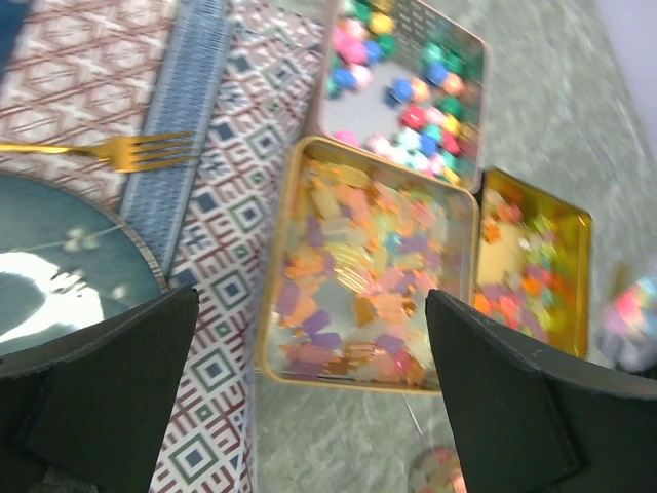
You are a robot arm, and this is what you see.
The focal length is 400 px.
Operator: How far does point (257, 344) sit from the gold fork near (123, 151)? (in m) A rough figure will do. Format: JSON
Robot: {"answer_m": 0.17}
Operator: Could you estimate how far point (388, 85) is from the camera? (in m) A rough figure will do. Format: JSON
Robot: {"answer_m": 0.41}
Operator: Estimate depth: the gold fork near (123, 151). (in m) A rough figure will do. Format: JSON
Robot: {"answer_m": 0.29}
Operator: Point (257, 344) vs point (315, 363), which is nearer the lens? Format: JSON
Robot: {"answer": "point (257, 344)"}
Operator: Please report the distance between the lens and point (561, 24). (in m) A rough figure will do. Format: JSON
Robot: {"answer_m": 0.57}
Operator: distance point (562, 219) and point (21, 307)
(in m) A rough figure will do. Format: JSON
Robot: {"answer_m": 0.53}
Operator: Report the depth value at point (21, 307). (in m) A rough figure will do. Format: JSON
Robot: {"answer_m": 0.25}
